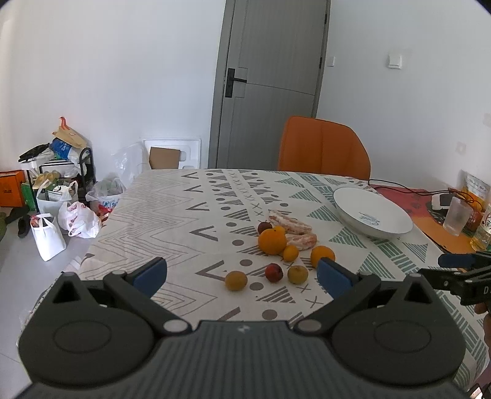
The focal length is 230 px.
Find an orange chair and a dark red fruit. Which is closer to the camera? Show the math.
Orange chair: at (324, 152), depth: about 97.1 cm
Dark red fruit: at (274, 272), depth: about 28.9 cm
Depths: 28.9 < 97.1
Closer: dark red fruit
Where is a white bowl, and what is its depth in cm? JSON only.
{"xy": [372, 212], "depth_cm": 50.3}
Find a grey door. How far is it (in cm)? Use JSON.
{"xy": [270, 83], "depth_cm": 162.5}
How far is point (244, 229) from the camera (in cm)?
39.4
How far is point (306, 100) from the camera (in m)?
1.752
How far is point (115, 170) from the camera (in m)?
1.545
